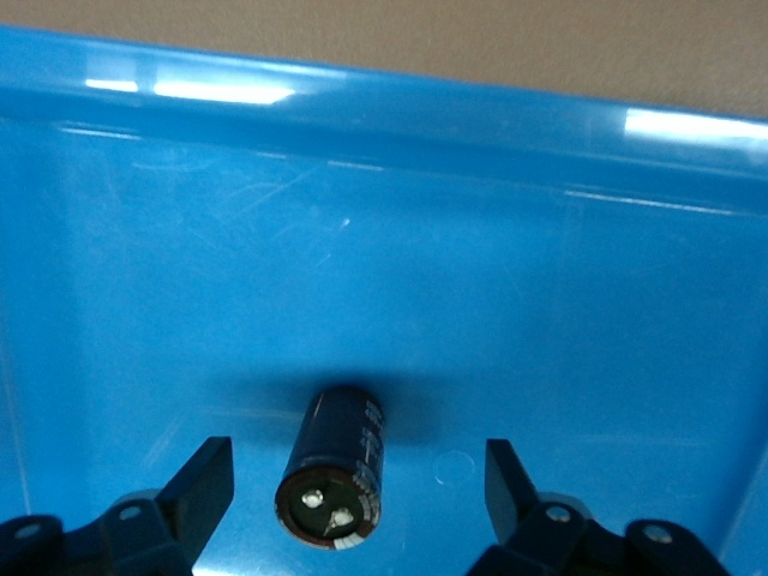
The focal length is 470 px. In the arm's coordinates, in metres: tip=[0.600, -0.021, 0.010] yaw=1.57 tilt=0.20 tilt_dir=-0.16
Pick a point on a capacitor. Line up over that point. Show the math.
Capacitor: pixel (333, 469)
Spot straight below the gripper: (358, 469)
Error right in the image: about -0.003 m
Error up in the image: about 0.025 m
Image right, in the arm's axes = (cos(yaw), sin(yaw)) = (cos(1.57), sin(1.57)) = (0.001, 1.000)
Image up, in the arm's axes = (-sin(yaw), cos(yaw)) = (-1.000, 0.001)
Move = error right * image right + error up * image up = -0.003 * (0.001, 1.000) + 0.025 * (-1.000, 0.001) = (-0.025, -0.003) m
Target = tip + move = (0.600, -0.021) + (-0.025, -0.003) = (0.575, -0.024) m
Length of the move = sqrt((-0.025)^2 + (-0.003)^2) = 0.025 m
Lined up before the move (within 0.02 m)? 0.025 >= 0.02, so no
